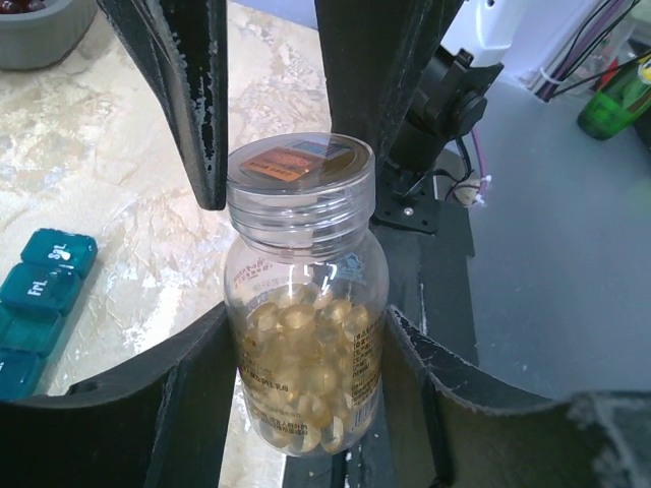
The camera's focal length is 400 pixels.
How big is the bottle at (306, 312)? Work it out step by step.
Actual span ≈ 10.2 cm
Edges: (306, 133), (306, 455)
Span in pixels = 455 - 133 = 322 px
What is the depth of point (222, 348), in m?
0.118
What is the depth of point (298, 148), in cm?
10.9
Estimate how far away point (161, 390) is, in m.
0.075
